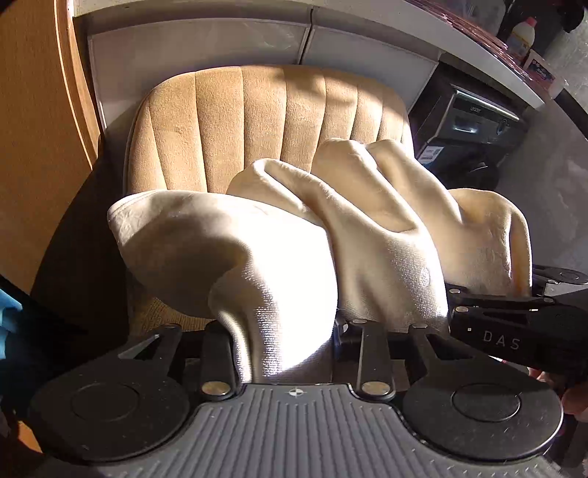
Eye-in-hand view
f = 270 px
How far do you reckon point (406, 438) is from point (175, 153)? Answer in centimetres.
I'd say 31 cm.
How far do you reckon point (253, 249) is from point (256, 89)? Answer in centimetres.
I'd say 26 cm.
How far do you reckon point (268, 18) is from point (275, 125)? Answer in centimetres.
I'd say 14 cm.
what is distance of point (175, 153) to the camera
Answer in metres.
Roughly 0.27 m from the viewpoint.
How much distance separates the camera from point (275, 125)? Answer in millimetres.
About 314 mm from the camera.
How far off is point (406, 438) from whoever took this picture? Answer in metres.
Approximately 0.04 m.
